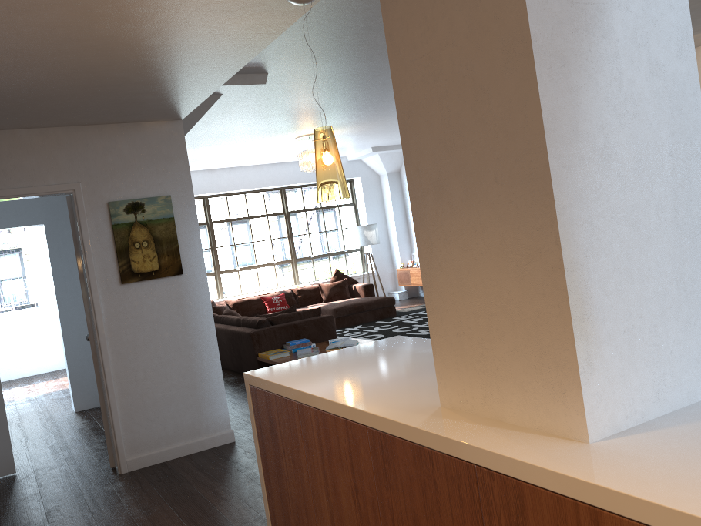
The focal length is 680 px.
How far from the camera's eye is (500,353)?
1884mm

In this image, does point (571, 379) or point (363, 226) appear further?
point (363, 226)

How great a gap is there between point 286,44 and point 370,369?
3.28 metres

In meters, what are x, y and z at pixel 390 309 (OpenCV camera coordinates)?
(0.66, 0.75, 11.17)

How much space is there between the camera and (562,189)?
1.64 metres

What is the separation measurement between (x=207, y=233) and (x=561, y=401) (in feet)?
37.1

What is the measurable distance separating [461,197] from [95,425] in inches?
222

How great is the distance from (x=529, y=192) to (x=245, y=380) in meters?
1.99

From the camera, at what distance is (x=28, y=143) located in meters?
4.65

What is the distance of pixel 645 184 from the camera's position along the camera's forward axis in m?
1.78

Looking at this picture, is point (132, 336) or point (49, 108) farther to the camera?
point (132, 336)

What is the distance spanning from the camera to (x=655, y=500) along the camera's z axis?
1.30m

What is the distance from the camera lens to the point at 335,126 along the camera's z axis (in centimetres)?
969

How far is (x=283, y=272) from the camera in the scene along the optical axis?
43.5 feet

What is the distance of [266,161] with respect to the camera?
40.5 ft

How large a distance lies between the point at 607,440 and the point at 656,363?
0.87 ft

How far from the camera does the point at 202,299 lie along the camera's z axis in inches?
205

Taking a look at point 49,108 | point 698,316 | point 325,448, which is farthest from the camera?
point 49,108

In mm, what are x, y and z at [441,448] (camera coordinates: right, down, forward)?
(251, 510, 1889)

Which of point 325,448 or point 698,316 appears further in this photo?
point 325,448

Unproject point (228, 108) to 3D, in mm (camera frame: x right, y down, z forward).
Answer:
(-1242, -1574, 6906)

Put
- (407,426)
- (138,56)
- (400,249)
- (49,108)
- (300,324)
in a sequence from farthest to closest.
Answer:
(400,249)
(300,324)
(49,108)
(138,56)
(407,426)

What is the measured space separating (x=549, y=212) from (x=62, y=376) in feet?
32.7
